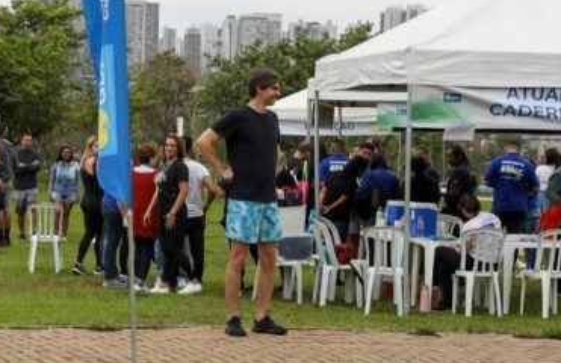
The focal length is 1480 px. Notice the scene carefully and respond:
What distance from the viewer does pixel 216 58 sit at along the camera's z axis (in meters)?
55.0

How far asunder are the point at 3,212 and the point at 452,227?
837 cm

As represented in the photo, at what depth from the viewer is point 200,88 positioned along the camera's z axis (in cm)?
5944

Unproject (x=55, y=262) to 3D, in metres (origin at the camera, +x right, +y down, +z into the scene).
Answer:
(-2.75, 0.99, 18.09)

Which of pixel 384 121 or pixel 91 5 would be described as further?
pixel 384 121

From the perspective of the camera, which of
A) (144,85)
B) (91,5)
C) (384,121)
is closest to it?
(91,5)

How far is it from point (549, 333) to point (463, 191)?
16.7ft

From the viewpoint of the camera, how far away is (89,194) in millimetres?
17250

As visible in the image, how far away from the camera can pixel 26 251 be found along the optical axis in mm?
21398

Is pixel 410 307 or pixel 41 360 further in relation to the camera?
pixel 410 307

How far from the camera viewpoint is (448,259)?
47.1 ft

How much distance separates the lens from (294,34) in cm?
5723

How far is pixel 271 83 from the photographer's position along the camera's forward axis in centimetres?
1166

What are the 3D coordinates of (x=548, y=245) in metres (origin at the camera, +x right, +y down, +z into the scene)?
(2.58, 0.62, 14.24)

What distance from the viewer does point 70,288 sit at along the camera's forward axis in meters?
16.0

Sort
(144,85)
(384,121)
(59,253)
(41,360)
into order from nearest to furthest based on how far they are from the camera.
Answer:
(41,360) → (59,253) → (384,121) → (144,85)

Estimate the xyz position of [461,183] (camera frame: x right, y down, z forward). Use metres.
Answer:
(2.18, 0.03, 17.73)

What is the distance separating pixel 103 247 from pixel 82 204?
0.90m

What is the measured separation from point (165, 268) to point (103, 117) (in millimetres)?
7220

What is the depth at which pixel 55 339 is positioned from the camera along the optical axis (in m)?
11.2

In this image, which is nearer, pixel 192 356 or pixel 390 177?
pixel 192 356

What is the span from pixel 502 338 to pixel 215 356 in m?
2.76

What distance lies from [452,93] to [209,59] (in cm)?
4250
